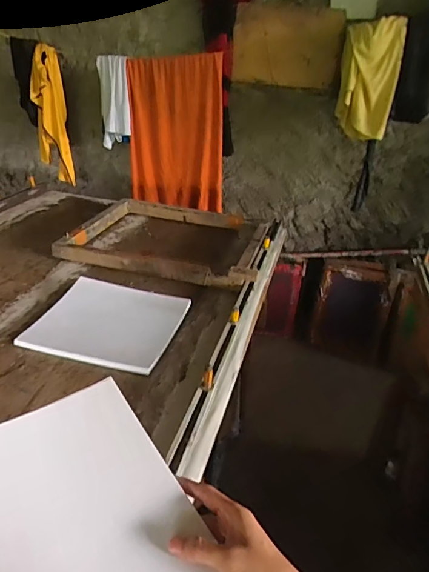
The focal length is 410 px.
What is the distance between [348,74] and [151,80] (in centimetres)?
84.7

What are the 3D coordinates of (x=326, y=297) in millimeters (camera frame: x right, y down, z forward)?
(574, 60, 2080)

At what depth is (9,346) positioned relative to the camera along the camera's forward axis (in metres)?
0.762

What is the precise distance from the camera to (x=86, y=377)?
712 mm

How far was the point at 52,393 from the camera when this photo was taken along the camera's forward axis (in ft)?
2.190

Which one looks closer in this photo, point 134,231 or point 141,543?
point 141,543

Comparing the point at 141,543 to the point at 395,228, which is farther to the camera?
the point at 395,228

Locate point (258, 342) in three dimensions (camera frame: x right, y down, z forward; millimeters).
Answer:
(246, 318, 2282)

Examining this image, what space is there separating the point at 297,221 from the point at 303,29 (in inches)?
33.94

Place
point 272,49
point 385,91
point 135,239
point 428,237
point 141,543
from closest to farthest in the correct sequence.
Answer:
point 141,543 → point 135,239 → point 385,91 → point 272,49 → point 428,237

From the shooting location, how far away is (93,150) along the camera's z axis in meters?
2.201

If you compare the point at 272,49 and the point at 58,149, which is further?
the point at 58,149

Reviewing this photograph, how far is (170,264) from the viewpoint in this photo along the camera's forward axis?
1.002m

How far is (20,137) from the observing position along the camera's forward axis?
228.2 cm

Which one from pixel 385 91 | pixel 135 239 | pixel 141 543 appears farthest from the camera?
pixel 385 91

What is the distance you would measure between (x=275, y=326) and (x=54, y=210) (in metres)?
1.314

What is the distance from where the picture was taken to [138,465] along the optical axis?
38.5cm

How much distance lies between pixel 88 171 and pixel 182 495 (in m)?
2.167

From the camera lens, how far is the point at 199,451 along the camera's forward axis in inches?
22.76

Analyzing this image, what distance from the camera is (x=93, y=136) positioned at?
2.155 metres

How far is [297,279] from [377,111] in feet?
2.788

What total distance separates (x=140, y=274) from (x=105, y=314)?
207 millimetres

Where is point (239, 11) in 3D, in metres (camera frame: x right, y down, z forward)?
(0.108, -1.181, 1.754)
